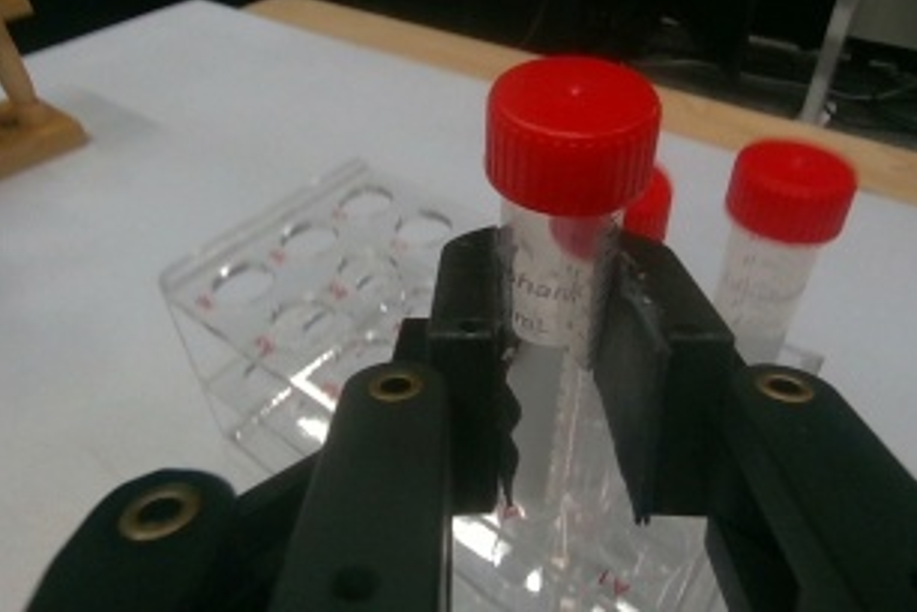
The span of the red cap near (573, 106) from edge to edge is 17mm.
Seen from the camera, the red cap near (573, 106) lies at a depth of 63mm.
